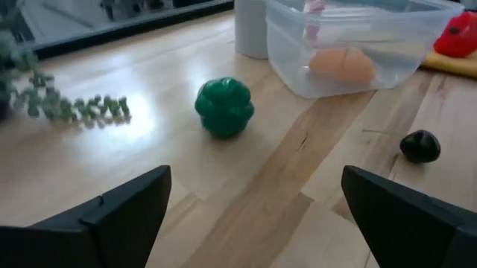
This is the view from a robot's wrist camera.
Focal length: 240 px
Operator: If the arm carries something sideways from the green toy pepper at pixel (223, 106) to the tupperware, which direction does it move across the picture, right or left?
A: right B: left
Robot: A
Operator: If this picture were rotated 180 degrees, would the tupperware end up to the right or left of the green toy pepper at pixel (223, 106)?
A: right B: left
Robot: B
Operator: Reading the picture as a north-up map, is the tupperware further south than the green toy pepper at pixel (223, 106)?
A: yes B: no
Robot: B
